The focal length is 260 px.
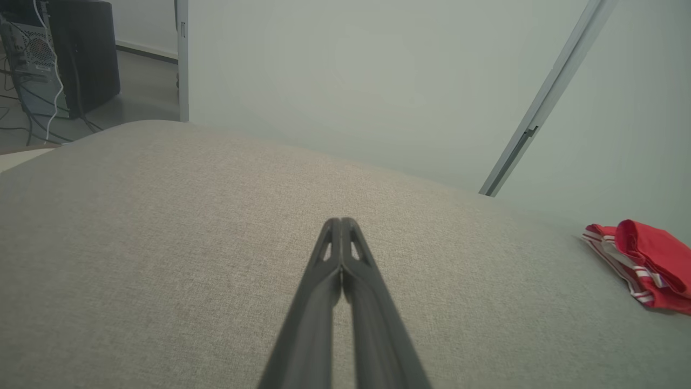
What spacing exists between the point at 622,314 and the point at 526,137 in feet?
2.02

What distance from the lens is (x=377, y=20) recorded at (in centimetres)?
63.9

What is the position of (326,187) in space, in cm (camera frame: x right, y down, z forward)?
(-2.8, -2.9, 39.3)

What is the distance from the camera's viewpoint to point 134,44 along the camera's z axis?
2345 mm

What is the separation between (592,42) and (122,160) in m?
1.06

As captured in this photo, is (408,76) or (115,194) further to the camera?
(408,76)

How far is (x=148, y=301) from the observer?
197 mm

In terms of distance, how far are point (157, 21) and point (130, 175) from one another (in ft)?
9.48

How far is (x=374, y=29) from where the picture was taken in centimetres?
64.8

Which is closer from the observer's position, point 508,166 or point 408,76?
point 408,76

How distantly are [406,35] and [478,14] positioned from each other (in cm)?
18.1

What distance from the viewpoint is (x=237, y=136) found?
1.575 feet

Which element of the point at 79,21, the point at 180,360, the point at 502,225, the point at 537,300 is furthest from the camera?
the point at 79,21

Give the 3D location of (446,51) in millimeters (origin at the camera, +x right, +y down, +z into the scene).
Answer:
(262, -402, 674)

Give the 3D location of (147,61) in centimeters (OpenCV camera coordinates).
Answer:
(-177.0, -130.0, 229.0)

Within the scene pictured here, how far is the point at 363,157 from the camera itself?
0.82 m

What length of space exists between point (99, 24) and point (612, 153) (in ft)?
6.69

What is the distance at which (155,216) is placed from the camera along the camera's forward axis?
0.855 ft

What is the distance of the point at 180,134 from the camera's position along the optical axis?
42.7 cm

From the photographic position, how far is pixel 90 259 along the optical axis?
0.688 feet

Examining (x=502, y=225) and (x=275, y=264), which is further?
(x=502, y=225)

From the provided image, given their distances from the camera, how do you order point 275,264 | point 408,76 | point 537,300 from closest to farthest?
point 275,264 < point 537,300 < point 408,76

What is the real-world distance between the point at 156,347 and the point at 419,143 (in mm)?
773
